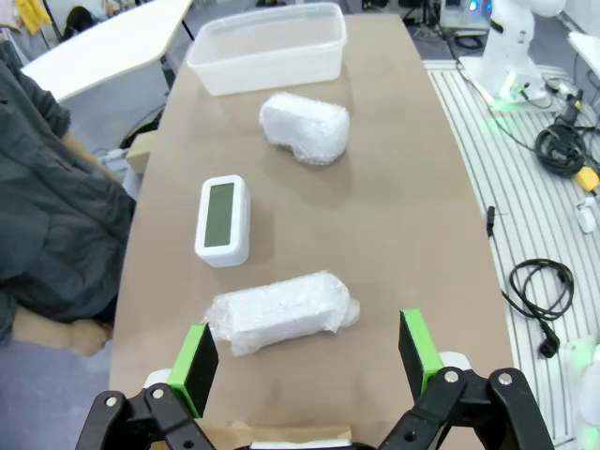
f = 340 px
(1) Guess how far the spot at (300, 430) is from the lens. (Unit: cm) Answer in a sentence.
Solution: In this image, the depth of the spot at (300, 430) is roughly 38.1 centimetres.
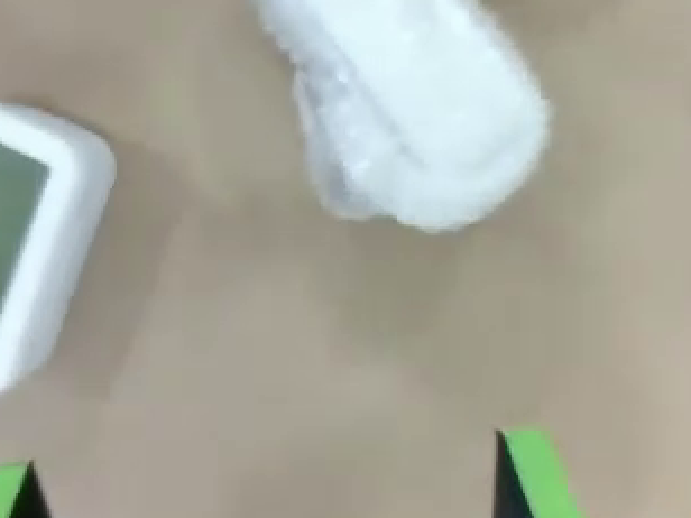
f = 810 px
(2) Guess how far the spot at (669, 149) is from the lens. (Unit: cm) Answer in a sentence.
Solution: In this image, the depth of the spot at (669, 149) is roughly 36.4 centimetres.
